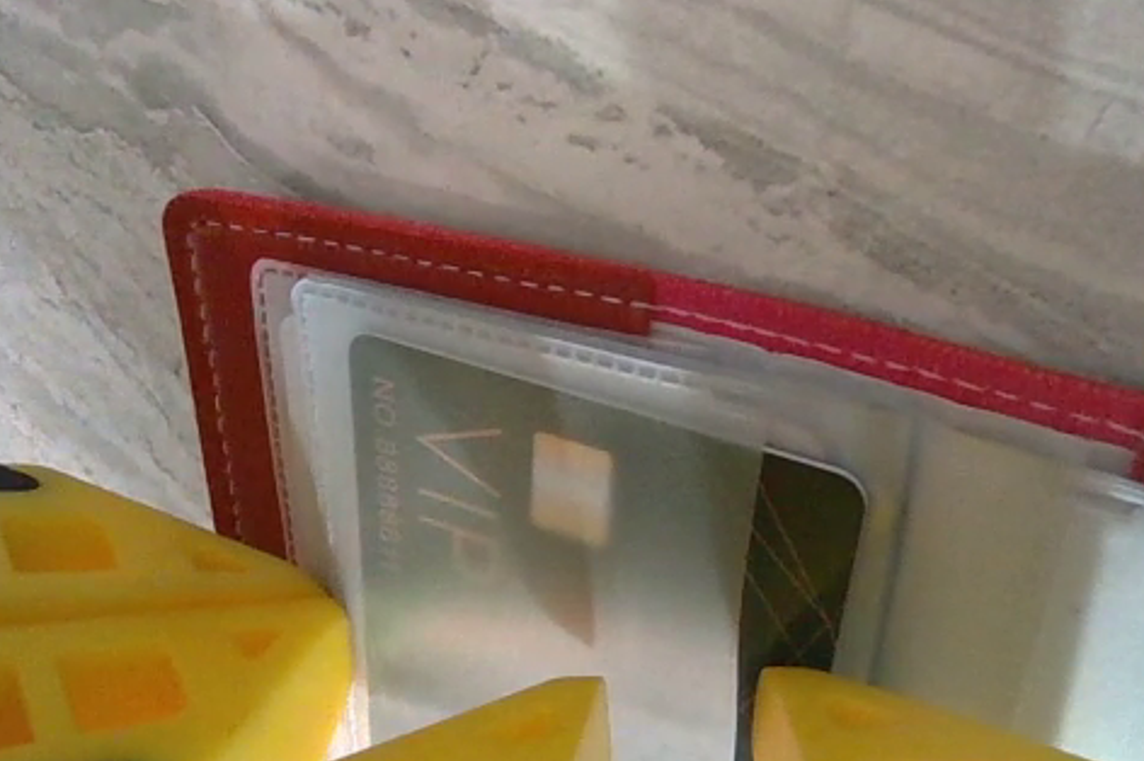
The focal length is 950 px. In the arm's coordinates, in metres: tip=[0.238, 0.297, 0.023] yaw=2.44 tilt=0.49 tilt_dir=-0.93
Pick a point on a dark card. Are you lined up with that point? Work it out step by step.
Dark card: at (810, 551)
Where the gripper would land: (705, 695)
Offset right in the picture ≈ 0.011 m
Offset up in the picture ≈ 0.020 m
Picture right, in the arm's axes = (cos(yaw), sin(yaw)) = (cos(2.44), sin(2.44)) = (-0.764, 0.645)
Picture up, in the arm's axes = (-sin(yaw), cos(yaw)) = (-0.645, -0.764)
Move = offset right × picture right + offset up × picture up = 0.011 × (-0.764, 0.645) + 0.020 × (-0.645, -0.764) = (-0.021, -0.008) m
Goal = tip + move = (0.238, 0.297) + (-0.021, -0.008) = (0.217, 0.289) m
Distance to move = √((-0.021)² + (-0.008)²) = 0.022 m
Lined up (within 0.02 m)? 0.022 ≥ 0.02, so no
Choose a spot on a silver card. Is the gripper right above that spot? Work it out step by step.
Silver card: at (507, 527)
Where the gripper would land: (705, 695)
Offset right in the picture ≈ -0.022 m
Offset up in the picture ≈ 0.015 m
Picture right, in the arm's axes = (cos(yaw), sin(yaw)) = (cos(2.44), sin(2.44)) = (-0.764, 0.645)
Picture up, in the arm's axes = (-sin(yaw), cos(yaw)) = (-0.645, -0.764)
Move = offset right × picture right + offset up × picture up = -0.022 × (-0.764, 0.645) + 0.015 × (-0.645, -0.764) = (0.007, -0.026) m
Goal = tip + move = (0.238, 0.297) + (0.007, -0.026) = (0.245, 0.271) m
Distance to move = √(0.007² + (-0.026)²) = 0.027 m
Lined up (within 0.02 m)? 0.027 ≥ 0.02, so no
